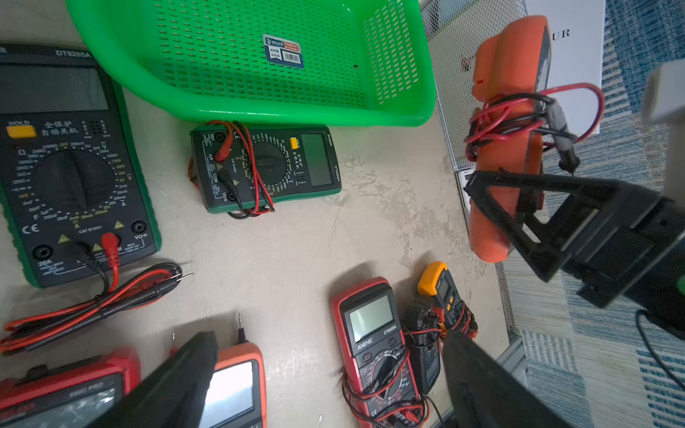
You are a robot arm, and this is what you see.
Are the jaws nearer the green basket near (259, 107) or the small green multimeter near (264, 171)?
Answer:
It's the green basket.
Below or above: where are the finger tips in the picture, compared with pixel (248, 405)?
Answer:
In the picture, the finger tips are above pixel (248, 405).
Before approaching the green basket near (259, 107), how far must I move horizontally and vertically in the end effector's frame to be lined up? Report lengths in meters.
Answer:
To center the green basket near (259, 107) on the tool axis, the gripper moves 0.058m to the left and 0.068m up.
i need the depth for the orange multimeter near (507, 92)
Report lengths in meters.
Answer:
About 0.186m.
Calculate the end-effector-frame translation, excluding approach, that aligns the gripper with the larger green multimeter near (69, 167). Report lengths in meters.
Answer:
The move is 0.195m to the left and 0.033m up.
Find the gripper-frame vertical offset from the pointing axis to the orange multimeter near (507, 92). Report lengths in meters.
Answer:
You need 0.079m up.
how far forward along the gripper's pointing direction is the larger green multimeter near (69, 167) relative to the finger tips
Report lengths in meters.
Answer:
That'd be 0.109m.
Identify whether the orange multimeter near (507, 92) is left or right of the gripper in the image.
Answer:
Looks like right.
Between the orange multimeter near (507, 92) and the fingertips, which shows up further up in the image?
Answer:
In the image, the orange multimeter near (507, 92) appears further up.
